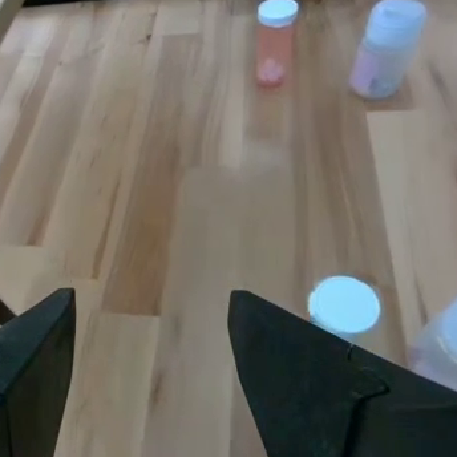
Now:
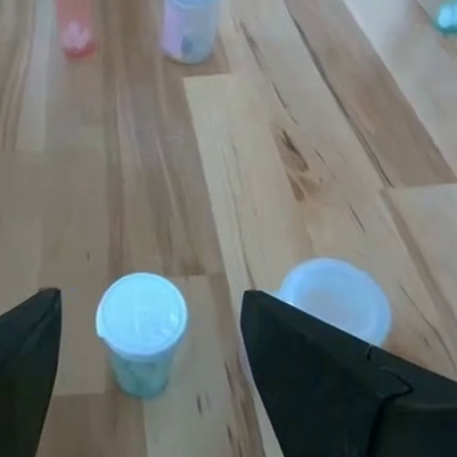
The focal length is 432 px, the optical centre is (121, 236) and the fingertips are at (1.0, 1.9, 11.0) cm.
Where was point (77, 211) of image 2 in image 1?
[268, 221]
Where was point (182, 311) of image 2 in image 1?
[376, 308]
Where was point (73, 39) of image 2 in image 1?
[268, 73]
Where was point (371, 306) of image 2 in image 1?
out of view
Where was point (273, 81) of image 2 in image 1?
out of view
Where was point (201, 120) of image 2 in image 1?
[381, 151]
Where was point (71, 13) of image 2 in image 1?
[268, 52]
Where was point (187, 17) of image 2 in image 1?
[379, 61]
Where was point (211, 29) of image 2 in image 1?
[400, 70]
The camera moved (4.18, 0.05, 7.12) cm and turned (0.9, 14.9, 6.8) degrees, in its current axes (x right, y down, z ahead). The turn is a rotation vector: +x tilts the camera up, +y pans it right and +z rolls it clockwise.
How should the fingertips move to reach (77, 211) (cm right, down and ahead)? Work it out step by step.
In image 1: (268, 221)
Lens distortion: small
With the camera's turn undone = (268, 221) rotated by (-0.9, -14.9, -6.8) degrees = (148, 218)
Disparity in x = 148 - 77 = 71 px
Pixels from centre = 148 - 121 = 27 px
Depth = (focal length * move right - pixels from centre * move ahead) / disparity = (432 * 4.18 - 27 * 7.12) / 71 = (1805.76 - 192.24) / 71 = 1613.52 / 71 = 22.7 cm
Right of the camera = (x - centre x) * depth / focal length = (77 - 121) * 22.7 / 432 = -2.3 cm
Down from the camera = (y - centre y) * depth / focal length = (211 - 236) * 22.7 / 432 = -1.3 cm
From the fingertips = (right, down, depth) - fingertips = (-2.3, -1.3, 22.7) - (1.0, 1.9, 11.0) = (-3.3, -3.2, 11.7) cm
If I closed now, would that point be between the fingertips? no
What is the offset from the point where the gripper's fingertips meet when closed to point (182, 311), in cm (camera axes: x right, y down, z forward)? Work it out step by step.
In image 1: (376, 308)
Lens distortion: small
With the camera's turn undone = (376, 308) rotated by (-0.9, -14.9, -6.8) degrees = (249, 286)
Disparity in x = 249 - 182 = 67 px
Pixels from centre = 249 - 121 = 128 px
Depth = (focal length * move right - pixels from centre * move ahead) / disparity = (432 * 4.18 - 128 * 7.12) / 67 = (1805.76 - 911.36) / 67 = 894.4 / 67 = 13.3 cm
Right of the camera = (x - centre x) * depth / focal length = (182 - 121) * 13.3 / 432 = 1.9 cm
Down from the camera = (y - centre y) * depth / focal length = (311 - 236) * 13.3 / 432 = 2.3 cm
From the fingertips = (right, down, depth) - fingertips = (1.9, 2.3, 13.3) - (1.0, 1.9, 11.0) = (0.9, 0.4, 2.3) cm
If I closed now, would that point be between the fingertips? no
